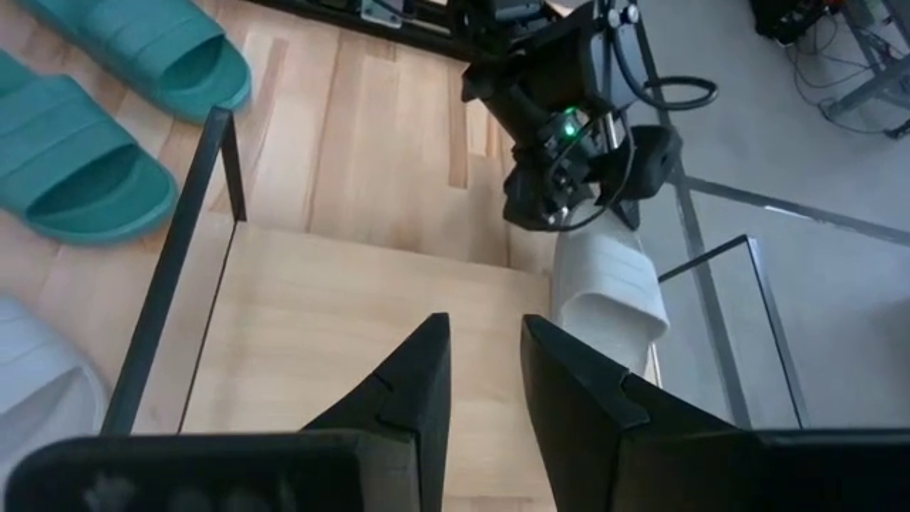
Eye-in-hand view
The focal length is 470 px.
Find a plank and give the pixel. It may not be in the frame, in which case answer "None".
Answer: (356, 327)
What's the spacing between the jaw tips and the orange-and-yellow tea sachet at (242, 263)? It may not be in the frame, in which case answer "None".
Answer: None
